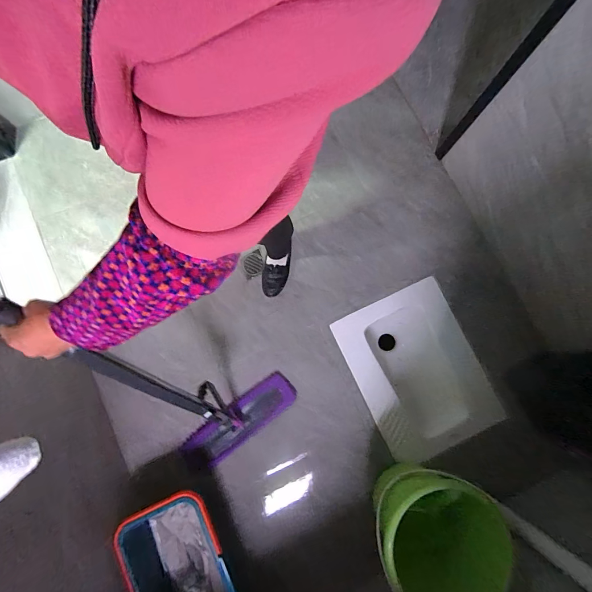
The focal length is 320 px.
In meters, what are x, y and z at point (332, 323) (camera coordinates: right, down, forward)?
(0.137, 0.103, 1.224)

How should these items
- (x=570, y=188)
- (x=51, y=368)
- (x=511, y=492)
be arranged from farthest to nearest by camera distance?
(x=511, y=492)
(x=51, y=368)
(x=570, y=188)

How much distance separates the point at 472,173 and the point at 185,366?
126.2 cm

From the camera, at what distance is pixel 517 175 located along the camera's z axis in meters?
1.033

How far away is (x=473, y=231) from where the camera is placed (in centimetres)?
127.1

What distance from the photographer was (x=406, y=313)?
1339 mm

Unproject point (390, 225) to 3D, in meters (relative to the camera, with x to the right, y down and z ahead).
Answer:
(0.382, -0.285, 1.297)

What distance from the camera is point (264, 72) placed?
10.2 cm

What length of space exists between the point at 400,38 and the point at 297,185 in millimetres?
171

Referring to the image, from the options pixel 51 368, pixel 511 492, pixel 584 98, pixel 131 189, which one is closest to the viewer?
pixel 584 98

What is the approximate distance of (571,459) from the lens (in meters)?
1.024

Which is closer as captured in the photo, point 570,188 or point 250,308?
point 570,188

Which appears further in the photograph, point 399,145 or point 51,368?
point 399,145

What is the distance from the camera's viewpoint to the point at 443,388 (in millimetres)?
1225

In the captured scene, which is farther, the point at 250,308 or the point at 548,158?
the point at 250,308

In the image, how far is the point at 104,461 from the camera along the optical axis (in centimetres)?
102.0

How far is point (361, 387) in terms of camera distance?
46.72 inches

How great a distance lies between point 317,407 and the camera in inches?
45.59

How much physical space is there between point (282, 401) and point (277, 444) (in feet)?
0.474

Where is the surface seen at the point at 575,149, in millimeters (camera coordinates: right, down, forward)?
(712, -372, 822)

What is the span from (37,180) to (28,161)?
89mm

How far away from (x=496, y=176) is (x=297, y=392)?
3.351 feet

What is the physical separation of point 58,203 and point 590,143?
1742mm
